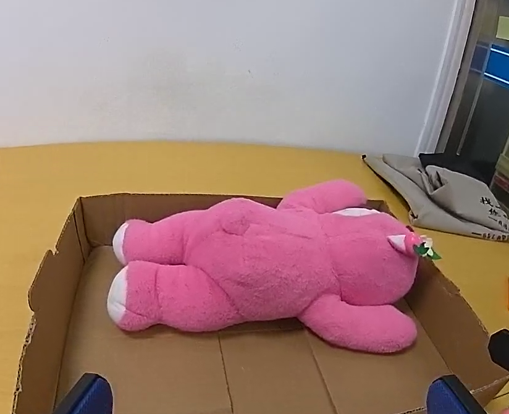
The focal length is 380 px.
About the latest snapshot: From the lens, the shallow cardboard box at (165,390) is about 322 mm away.
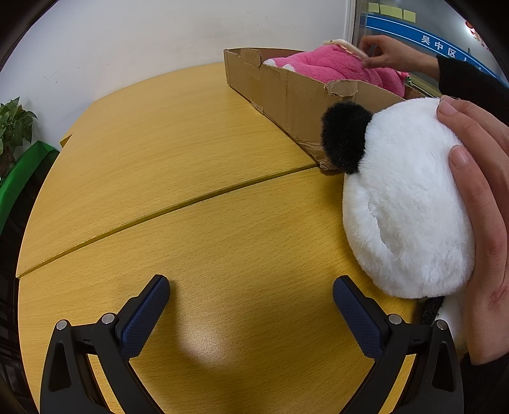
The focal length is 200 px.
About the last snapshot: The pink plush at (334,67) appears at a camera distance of 252 mm.
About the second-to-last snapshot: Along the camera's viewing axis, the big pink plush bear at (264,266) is 375 mm out.
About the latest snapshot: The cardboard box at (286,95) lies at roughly 174 mm from the camera.
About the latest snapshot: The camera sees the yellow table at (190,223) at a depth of 134 mm.
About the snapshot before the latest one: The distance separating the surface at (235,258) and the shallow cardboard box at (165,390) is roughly 146 mm.
